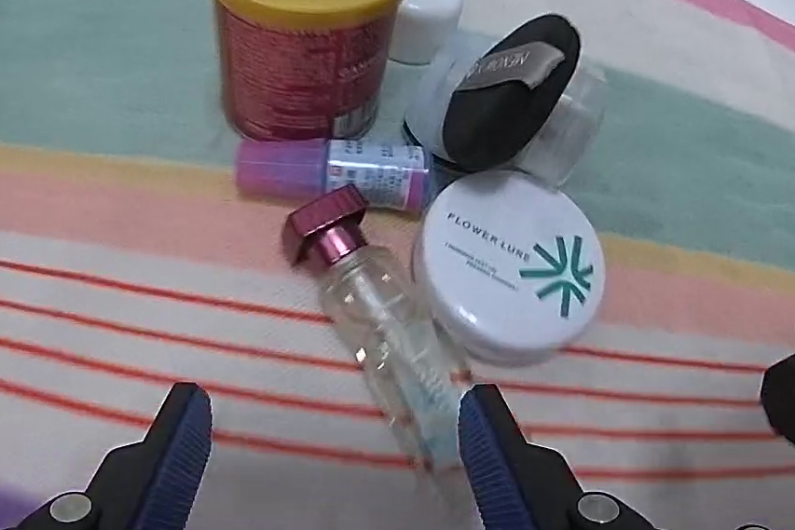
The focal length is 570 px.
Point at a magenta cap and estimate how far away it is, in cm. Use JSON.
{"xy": [325, 223], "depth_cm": 14.7}
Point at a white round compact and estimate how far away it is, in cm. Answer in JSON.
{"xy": [511, 269], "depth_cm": 14.8}
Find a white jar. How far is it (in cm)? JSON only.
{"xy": [425, 9], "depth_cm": 18.3}
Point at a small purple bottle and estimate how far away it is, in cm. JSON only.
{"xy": [327, 169], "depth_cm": 15.7}
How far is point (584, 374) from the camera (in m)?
0.15
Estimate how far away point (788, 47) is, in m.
0.25
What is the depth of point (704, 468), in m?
0.14
